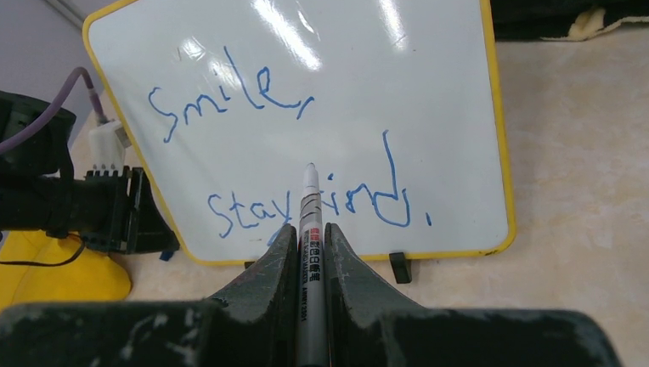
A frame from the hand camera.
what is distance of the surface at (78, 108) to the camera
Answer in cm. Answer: 83.0 centimetres
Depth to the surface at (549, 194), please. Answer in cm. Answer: 33.5 centimetres
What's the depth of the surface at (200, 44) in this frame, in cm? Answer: 30.7 centimetres
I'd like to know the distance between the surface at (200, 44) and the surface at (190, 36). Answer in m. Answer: 0.011 metres
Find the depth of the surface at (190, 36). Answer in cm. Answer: 30.7 centimetres
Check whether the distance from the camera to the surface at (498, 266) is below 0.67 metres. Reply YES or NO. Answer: YES
